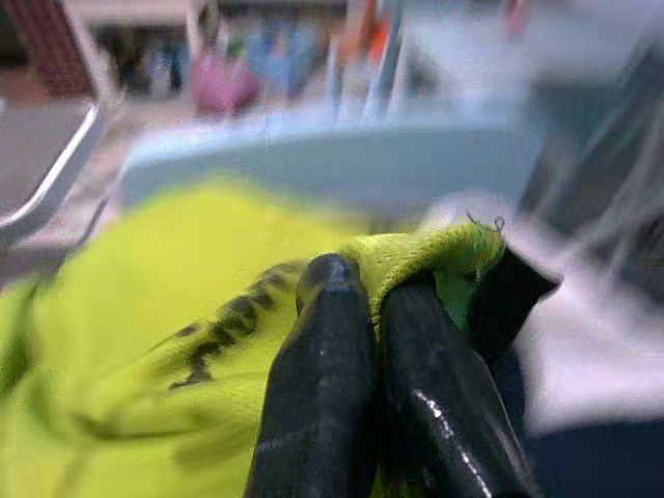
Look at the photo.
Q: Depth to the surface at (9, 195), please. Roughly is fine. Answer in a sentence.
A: The surface at (9, 195) appears at a camera distance of 620 millimetres.
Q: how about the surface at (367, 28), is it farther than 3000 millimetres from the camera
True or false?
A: false
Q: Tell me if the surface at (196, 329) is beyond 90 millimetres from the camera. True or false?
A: true
